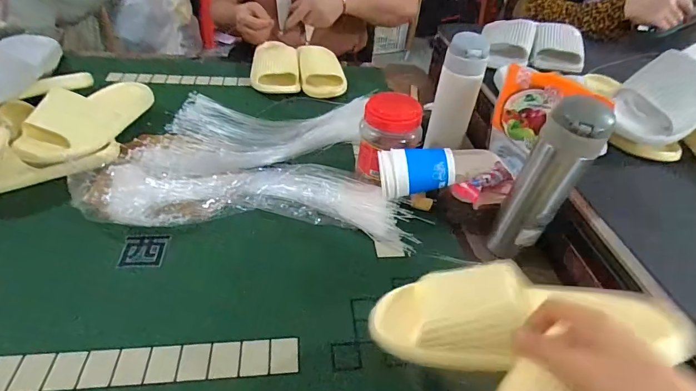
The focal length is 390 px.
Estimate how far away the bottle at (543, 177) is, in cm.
49.6
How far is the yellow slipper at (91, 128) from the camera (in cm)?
66.3
